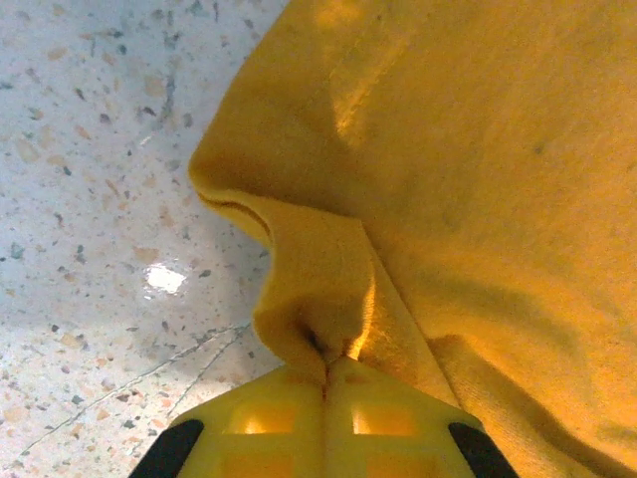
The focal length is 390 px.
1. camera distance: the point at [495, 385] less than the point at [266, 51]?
no
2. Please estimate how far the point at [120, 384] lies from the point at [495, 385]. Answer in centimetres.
9.2cm
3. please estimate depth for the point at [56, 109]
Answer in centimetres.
7.5cm
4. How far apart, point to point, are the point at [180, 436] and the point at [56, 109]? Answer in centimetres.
6.6cm
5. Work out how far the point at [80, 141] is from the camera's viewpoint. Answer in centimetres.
7.7cm
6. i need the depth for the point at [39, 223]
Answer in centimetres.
8.2cm
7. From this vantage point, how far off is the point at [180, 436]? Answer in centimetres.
5.9cm
